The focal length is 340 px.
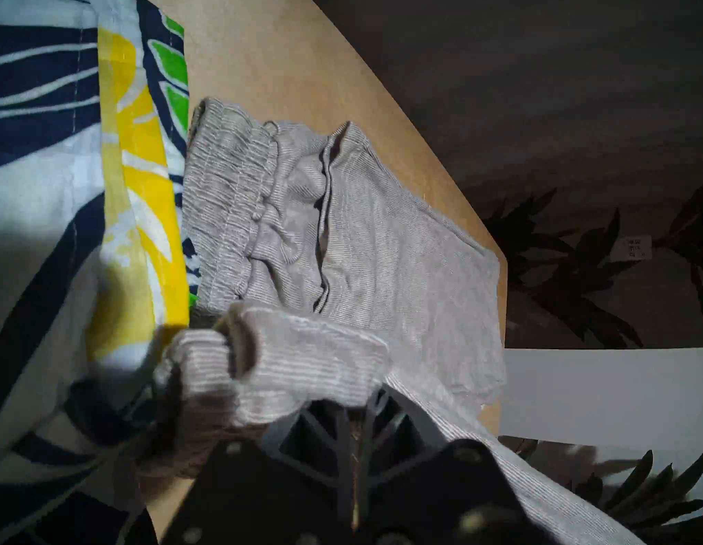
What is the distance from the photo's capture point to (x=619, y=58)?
2.118 feet

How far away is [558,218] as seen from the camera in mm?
1155

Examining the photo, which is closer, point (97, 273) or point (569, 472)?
point (97, 273)

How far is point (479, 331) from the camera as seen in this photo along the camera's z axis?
17.97 inches

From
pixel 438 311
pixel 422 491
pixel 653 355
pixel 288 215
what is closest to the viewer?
pixel 422 491

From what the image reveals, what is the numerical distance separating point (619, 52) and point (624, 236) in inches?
21.23

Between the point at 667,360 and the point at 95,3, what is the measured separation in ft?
2.994

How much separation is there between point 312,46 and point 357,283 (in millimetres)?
198

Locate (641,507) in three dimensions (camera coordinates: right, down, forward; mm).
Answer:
(792, 634, 683)

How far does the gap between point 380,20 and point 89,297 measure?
0.900m

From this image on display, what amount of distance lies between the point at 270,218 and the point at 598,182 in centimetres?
126.4

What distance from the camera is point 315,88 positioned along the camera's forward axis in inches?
10.32

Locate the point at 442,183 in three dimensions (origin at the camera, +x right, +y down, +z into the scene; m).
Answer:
(0.119, -0.117, 0.435)

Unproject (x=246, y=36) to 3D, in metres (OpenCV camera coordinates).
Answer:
(-0.072, -0.162, 0.214)

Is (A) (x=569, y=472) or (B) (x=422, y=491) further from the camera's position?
(A) (x=569, y=472)

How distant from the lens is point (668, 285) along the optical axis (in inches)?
33.98

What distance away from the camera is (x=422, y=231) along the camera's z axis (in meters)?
0.342

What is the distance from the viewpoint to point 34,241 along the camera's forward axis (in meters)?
0.067

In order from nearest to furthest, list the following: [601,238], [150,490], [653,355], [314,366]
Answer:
[314,366], [150,490], [653,355], [601,238]

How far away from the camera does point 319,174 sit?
22.6 centimetres

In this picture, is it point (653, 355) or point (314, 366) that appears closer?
point (314, 366)

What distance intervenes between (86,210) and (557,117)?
1092 mm

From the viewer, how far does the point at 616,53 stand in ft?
2.092
